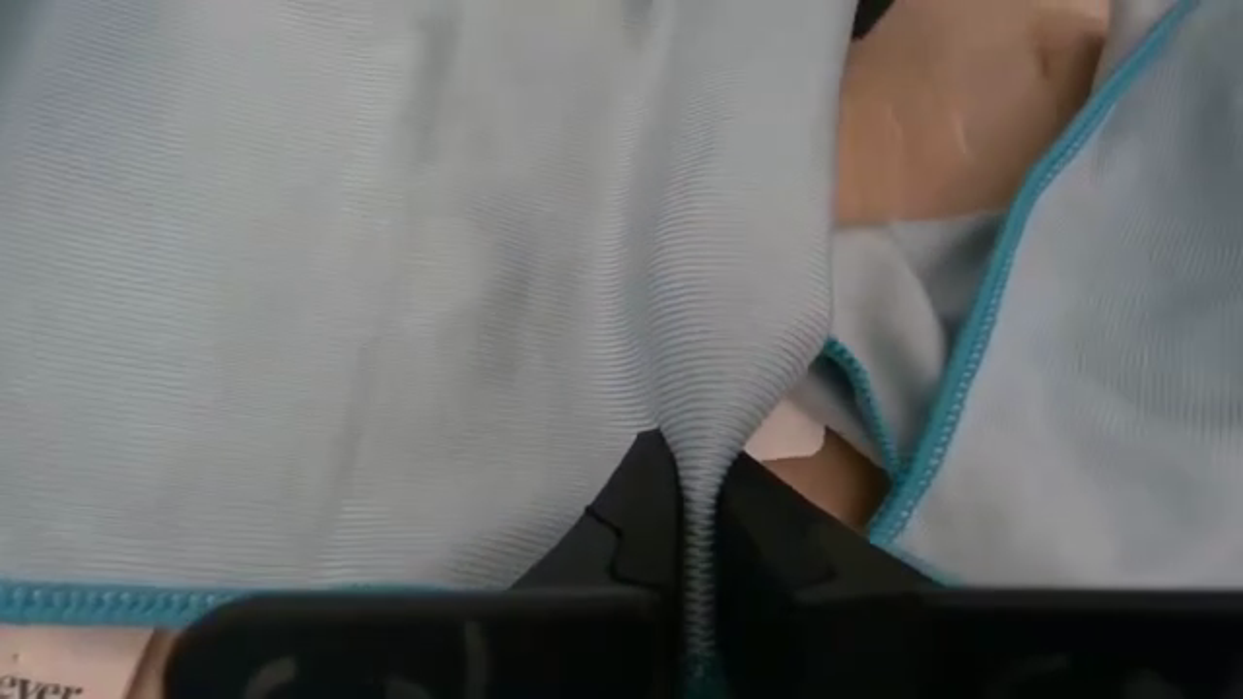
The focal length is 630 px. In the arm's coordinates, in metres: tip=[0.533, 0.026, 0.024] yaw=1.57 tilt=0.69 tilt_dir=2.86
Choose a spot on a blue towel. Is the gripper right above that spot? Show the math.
Blue towel: pixel (704, 466)
Going straight down, the gripper lands at: (648, 481)
Error right in the image ≈ -0.003 m
Error up in the image ≈ -0.004 m
Image right, in the arm's axes = (cos(yaw), sin(yaw)) = (cos(1.57), sin(1.57)) = (0.001, 1.000)
Image up, in the arm's axes = (-sin(yaw), cos(yaw)) = (-1.000, 0.001)
Move = error right · image right + error up · image up = -0.003 · (0.001, 1.000) + (-0.004) · (-1.000, 0.001) = (0.004, -0.003) m
Goal = tip + move = (0.533, 0.026) + (0.004, -0.003) = (0.537, 0.023) m
Distance to move = √(0.004² + (-0.003)²) = 0.005 m
Lined up (within 0.02 m)? 0.005 < 0.02, so yes
